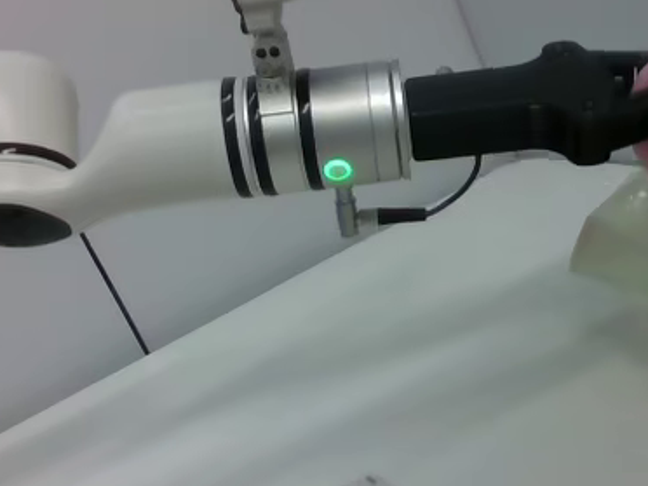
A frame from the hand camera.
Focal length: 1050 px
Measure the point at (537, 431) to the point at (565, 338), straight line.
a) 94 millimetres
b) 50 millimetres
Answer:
a) 94 millimetres
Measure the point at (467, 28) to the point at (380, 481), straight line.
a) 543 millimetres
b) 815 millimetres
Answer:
a) 543 millimetres
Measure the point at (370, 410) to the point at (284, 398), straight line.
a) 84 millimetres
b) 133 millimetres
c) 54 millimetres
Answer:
a) 84 millimetres
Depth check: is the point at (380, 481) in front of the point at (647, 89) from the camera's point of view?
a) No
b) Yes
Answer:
a) No
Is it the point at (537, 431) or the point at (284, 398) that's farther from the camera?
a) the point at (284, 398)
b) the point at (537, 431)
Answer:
a) the point at (284, 398)
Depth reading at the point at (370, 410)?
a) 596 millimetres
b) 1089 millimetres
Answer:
a) 596 millimetres
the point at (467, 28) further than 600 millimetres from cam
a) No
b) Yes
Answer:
b) Yes
